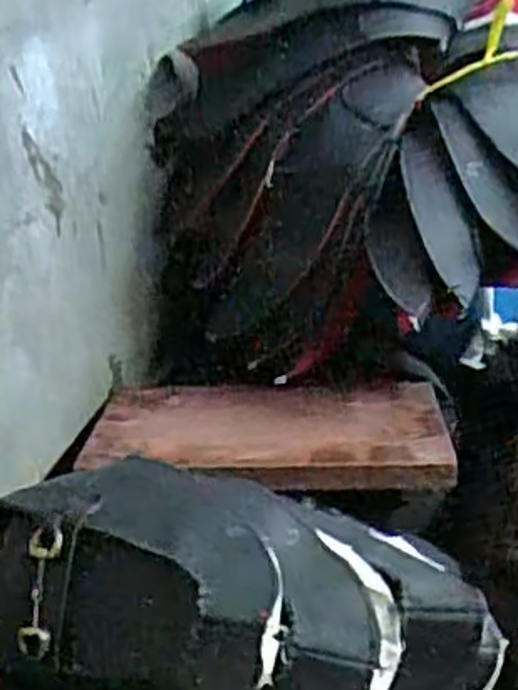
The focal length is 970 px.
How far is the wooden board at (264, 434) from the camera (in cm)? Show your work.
Endpoints: (87, 437), (451, 437)
Real span ~ 29.1 cm
Apparent span = 451 - 87 = 364 px
Depth = focal length * real span / apparent span = 970 * 29.1 / 364 = 77.5 cm
